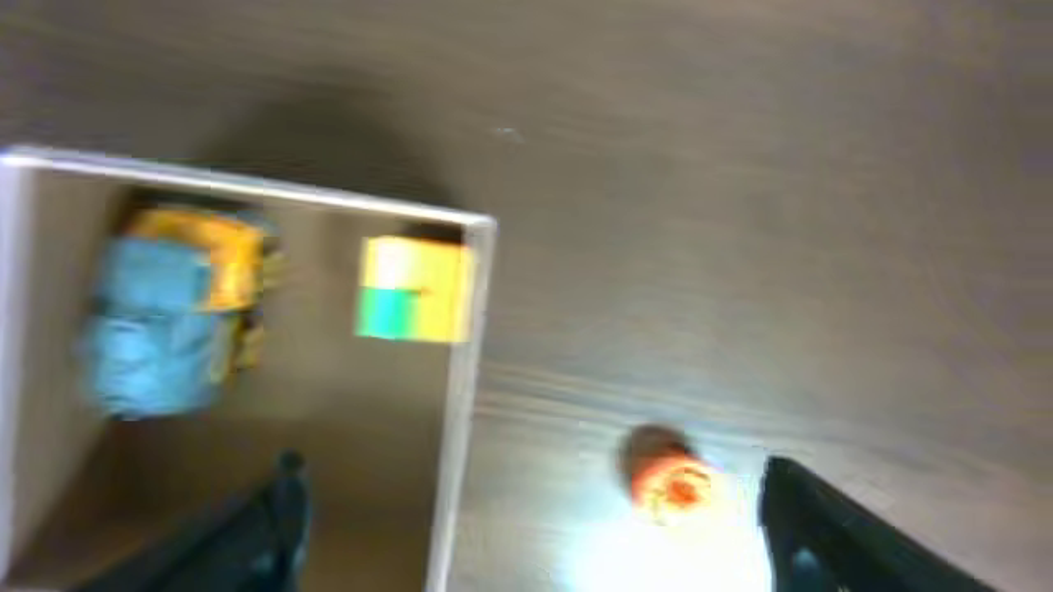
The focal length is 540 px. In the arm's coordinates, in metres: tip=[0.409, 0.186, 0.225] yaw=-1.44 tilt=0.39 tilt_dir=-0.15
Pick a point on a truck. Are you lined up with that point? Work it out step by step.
Truck: at (173, 313)
Going straight down, the gripper lands at: (479, 332)
Gap right in the picture ≈ -0.142 m
Gap up in the picture ≈ 0.017 m
Picture right, in the arm's axes = (cos(yaw), sin(yaw)) = (cos(-1.44), sin(-1.44)) = (0.130, -0.991)
Picture up, in the arm's axes = (-sin(yaw), cos(yaw)) = (0.991, 0.130)
Move = gap right * picture right + gap up * picture up = -0.142 * (0.130, -0.991) + 0.017 * (0.991, 0.130) = (-0.002, 0.143) m
Goal = tip + move = (0.409, 0.186) + (-0.002, 0.143) = (0.407, 0.329) m
Length of the move = sqrt((-0.002)^2 + 0.143^2) = 0.143 m
Lined up (within 0.02 m)? 0.143 >= 0.02, so no
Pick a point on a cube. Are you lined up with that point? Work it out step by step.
Cube: at (417, 288)
Going straight down, the gripper lands at: (479, 332)
Gap right in the picture ≈ -0.034 m
Gap up in the picture ≈ 0.028 m
Picture right, in the arm's axes = (cos(yaw), sin(yaw)) = (cos(-1.44), sin(-1.44)) = (0.130, -0.991)
Picture up, in the arm's axes = (-sin(yaw), cos(yaw)) = (0.991, 0.130)
Move = gap right * picture right + gap up * picture up = -0.034 * (0.130, -0.991) + 0.028 * (0.991, 0.130) = (0.023, 0.037) m
Goal = tip + move = (0.409, 0.186) + (0.023, 0.037) = (0.432, 0.223) m
Length of the move = sqrt(0.023^2 + 0.037^2) = 0.044 m
Lined up (within 0.02 m)? 0.044 >= 0.02, so no
